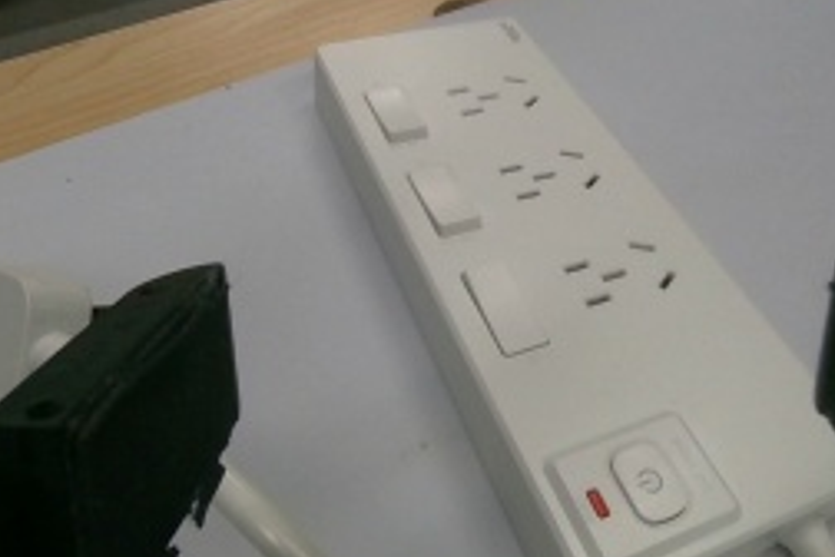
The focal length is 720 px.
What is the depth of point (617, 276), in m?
0.208
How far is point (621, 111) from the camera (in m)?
0.303
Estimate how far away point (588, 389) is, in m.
0.183
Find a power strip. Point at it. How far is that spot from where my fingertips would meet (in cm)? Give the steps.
Where the fingertips would meet: at (512, 303), depth ≈ 11.4 cm
Power strip: at (664, 455), depth ≈ 17.0 cm
Ahead = object depth - fingertip depth = 17.0 - 11.4 = 5.6 cm
Right of the fingertips ≈ 4.1 cm
Down from the fingertips ≈ 4.0 cm
Distance = √(ahead² + right² + down²) = √(5.6² + 4.1² + 4.0²) = 8.0 cm
